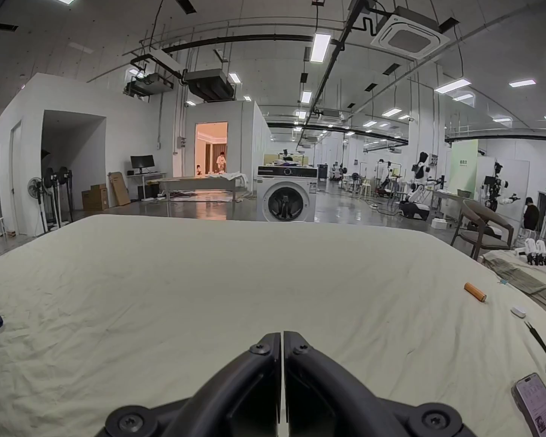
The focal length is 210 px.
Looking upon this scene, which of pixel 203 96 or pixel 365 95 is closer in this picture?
pixel 203 96

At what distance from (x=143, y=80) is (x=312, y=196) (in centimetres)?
600.4

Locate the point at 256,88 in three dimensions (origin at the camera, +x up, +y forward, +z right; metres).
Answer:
(5.664, 8.257, -0.765)

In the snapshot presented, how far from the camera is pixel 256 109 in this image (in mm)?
6823

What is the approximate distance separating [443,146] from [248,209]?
667.8 cm

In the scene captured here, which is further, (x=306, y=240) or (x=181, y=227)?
(x=181, y=227)

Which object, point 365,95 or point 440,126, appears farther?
point 365,95

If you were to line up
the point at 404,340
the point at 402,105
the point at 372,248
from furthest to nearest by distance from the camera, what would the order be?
the point at 402,105 > the point at 372,248 > the point at 404,340

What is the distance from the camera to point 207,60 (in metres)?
6.572

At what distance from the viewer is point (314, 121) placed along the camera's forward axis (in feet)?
26.089

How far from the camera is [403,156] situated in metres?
7.153

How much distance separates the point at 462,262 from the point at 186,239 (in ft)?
3.350

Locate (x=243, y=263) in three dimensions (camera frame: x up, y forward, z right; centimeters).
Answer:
(-11.8, 55.9, -7.9)

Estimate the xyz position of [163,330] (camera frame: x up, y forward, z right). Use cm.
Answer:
(-17.9, 29.4, -18.6)

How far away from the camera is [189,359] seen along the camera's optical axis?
243mm

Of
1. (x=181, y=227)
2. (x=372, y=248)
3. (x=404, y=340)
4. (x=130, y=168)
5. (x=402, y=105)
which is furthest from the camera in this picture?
(x=402, y=105)

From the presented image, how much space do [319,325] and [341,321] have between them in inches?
1.65

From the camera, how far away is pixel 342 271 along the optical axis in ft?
1.708

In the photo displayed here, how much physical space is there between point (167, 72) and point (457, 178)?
28.490ft

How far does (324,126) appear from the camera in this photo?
7.666 metres

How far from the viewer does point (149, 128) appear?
19.215ft

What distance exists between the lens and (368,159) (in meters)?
7.604

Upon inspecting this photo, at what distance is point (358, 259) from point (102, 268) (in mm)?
754
